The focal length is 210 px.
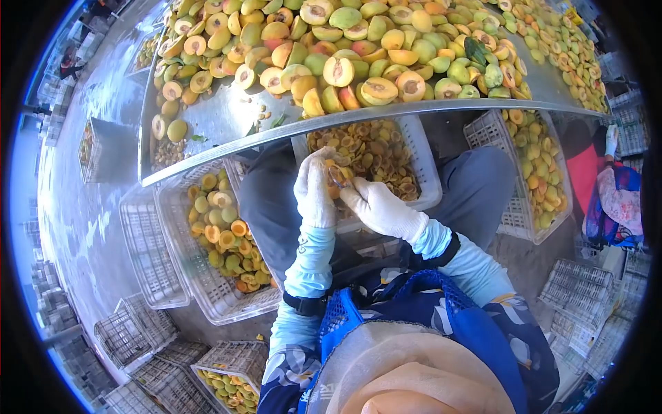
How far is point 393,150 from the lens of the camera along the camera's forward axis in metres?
0.64

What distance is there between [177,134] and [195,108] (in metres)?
0.08

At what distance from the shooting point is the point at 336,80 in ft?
1.12

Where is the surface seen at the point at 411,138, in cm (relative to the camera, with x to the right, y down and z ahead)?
(22.3, -17.5, 56.9)

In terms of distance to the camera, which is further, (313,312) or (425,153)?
(425,153)

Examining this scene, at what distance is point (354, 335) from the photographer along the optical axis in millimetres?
205

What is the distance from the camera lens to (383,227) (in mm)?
291

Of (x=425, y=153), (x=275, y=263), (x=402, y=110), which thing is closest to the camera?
(x=402, y=110)

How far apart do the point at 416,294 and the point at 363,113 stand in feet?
1.07

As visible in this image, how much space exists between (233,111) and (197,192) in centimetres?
44.1

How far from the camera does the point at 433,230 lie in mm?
284

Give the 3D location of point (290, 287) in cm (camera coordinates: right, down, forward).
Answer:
(-7.3, 14.9, 33.1)

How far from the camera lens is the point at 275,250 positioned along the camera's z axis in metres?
0.40

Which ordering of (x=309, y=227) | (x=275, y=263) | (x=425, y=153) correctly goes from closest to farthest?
1. (x=309, y=227)
2. (x=275, y=263)
3. (x=425, y=153)

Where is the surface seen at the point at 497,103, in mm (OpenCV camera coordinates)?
(358, -211, 328)

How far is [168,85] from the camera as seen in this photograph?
34.9cm

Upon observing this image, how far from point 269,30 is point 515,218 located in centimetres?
93.6

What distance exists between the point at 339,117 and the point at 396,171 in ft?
1.08

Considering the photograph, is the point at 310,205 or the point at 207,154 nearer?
the point at 310,205

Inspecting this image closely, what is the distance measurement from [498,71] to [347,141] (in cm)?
47.8

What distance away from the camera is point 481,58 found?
31.2 cm

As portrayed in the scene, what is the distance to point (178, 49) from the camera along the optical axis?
1.042ft

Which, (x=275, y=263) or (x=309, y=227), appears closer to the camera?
(x=309, y=227)
